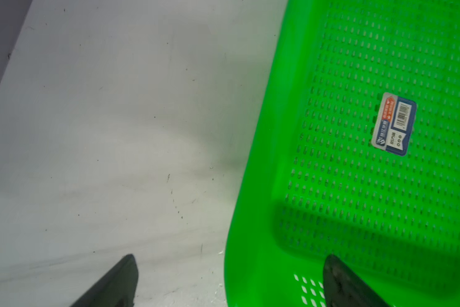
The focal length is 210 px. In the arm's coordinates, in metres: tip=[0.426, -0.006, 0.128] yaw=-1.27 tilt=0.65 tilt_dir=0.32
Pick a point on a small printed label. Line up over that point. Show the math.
Small printed label: at (393, 128)
Going straight down, the gripper lands at: (230, 259)
Gap right in the image ≈ 0.159 m
Gap up in the image ≈ 0.087 m
Image right, in the arm's axes = (cos(yaw), sin(yaw)) = (cos(-1.27), sin(-1.27)) = (0.296, -0.955)
Image up, in the arm's axes = (-sin(yaw), cos(yaw)) = (0.955, 0.296)
Move = gap right * image right + gap up * image up = 0.159 * (0.296, -0.955) + 0.087 * (0.955, 0.296) = (0.130, -0.126) m
New position = tip + move = (0.426, -0.006) + (0.130, -0.126) = (0.556, -0.132) m
Distance to move = sqrt(0.130^2 + (-0.126)^2) = 0.181 m
Lined up before the move (within 0.02 m)? 0.181 >= 0.02, so no
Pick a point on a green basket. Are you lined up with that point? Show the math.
Green basket: at (426, 218)
Going straight down, the gripper lands at: (230, 259)
Gap right in the image ≈ 0.181 m
Gap up in the image ≈ 0.007 m
Image right, in the arm's axes = (cos(yaw), sin(yaw)) = (cos(-1.27), sin(-1.27)) = (0.296, -0.955)
Image up, in the arm's axes = (-sin(yaw), cos(yaw)) = (0.955, 0.296)
Move = gap right * image right + gap up * image up = 0.181 * (0.296, -0.955) + 0.007 * (0.955, 0.296) = (0.060, -0.171) m
New position = tip + move = (0.426, -0.006) + (0.060, -0.171) = (0.486, -0.177) m
Distance to move = sqrt(0.060^2 + (-0.171)^2) = 0.181 m
Lined up (within 0.02 m)? 0.181 >= 0.02, so no
